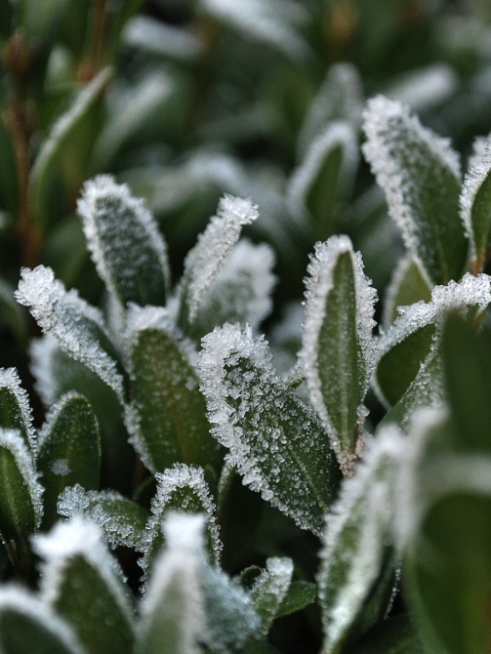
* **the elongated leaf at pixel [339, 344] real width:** 0.6 centimetres
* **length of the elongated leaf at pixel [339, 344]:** 2.0 centimetres
